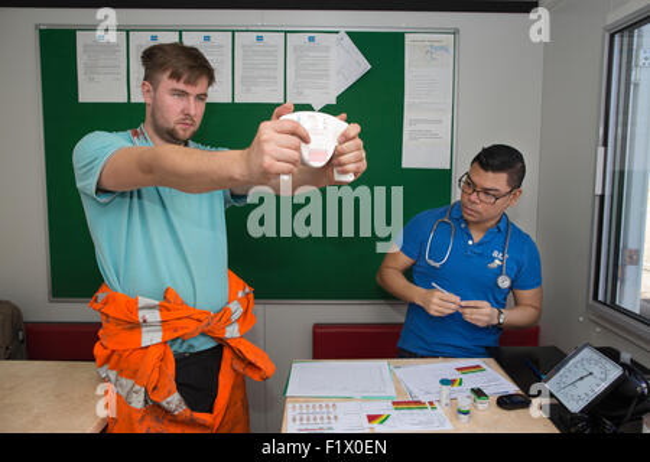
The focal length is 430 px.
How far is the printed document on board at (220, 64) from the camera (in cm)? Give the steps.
Edge pixels: (211, 31), (210, 102)
Real span ≈ 36.6 cm
Apparent span = √((211 − 210)² + (102 − 31)²) = 71 px
Depth = focal length × real span / apparent span = 430 × 36.6 / 71 = 221.7 cm
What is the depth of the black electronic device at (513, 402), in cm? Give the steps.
Edge pixels: (496, 403), (530, 400)
Real span ≈ 9.8 cm
Apparent span = √((530 − 496)² + (403 − 400)²) = 34 px
Depth = focal length × real span / apparent span = 430 × 9.8 / 34 = 123.9 cm
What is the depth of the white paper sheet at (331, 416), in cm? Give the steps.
Edge pixels: (284, 418), (366, 417)
Real span ≈ 22.0 cm
Apparent span = √((366 − 284)² + (418 − 417)²) = 82 px
Depth = focal length × real span / apparent span = 430 × 22.0 / 82 = 115.4 cm
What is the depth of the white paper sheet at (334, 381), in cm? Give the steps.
Edge pixels: (287, 379), (393, 379)
Real span ≈ 33.6 cm
Apparent span = 393 − 287 = 106 px
Depth = focal length × real span / apparent span = 430 × 33.6 / 106 = 136.3 cm
